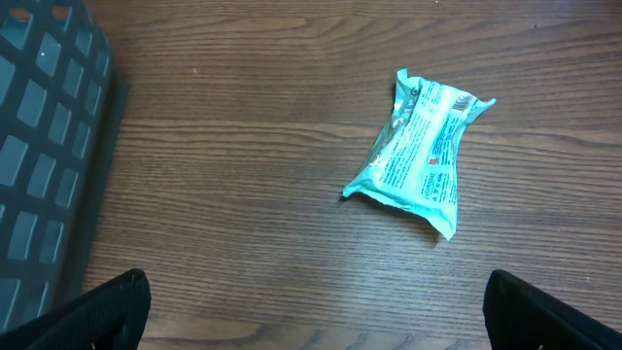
Input: The teal packet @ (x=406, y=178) sits on which side of the fingers, left or right? Answer in a sentence.
Output: In the photo, the teal packet is found to the right of the gripper.
Input: To get my fingers lined up with the grey plastic basket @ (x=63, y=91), which way and how far do I move sideways in cm? Answer in a sentence.
Output: The lateral offset of the grey plastic basket from the gripper fingertips is 16.2 cm left.
Input: The teal packet: still ahead of the fingertips after they advance 7.8 cm in the direction they face? (yes/no)
Output: yes
Input: how about the grey plastic basket, up or down from the gripper's centerline in the gripper cam? Answer in a sentence.
Output: To point straight at the grey plastic basket, the robot's hand shifts in its camera picture up.
